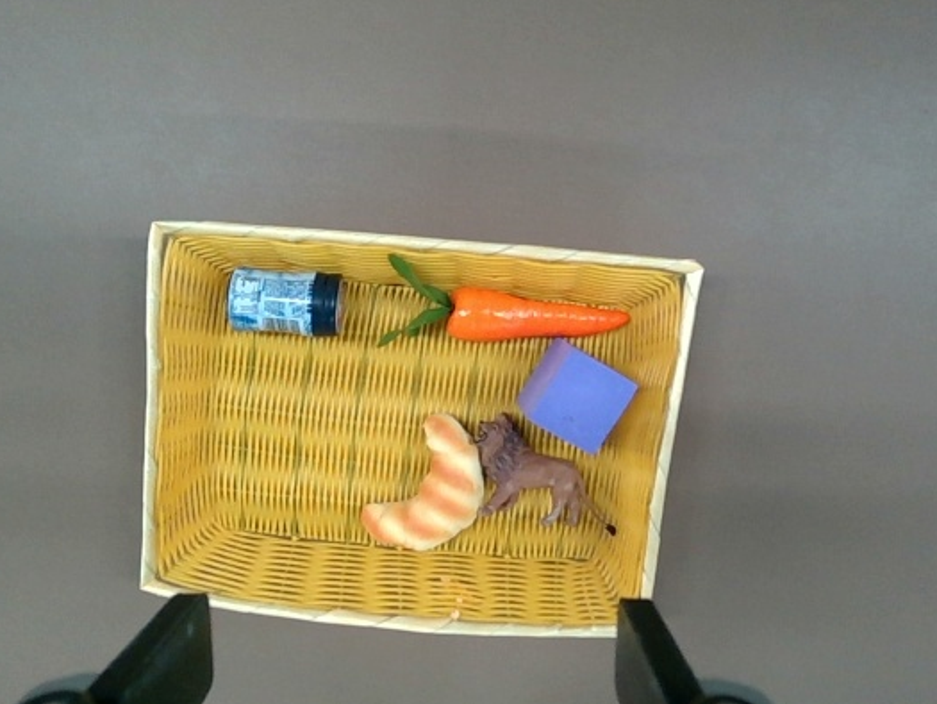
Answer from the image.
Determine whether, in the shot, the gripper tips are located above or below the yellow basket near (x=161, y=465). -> below
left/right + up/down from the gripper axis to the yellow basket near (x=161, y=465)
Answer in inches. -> 8.4 left and 2.3 down
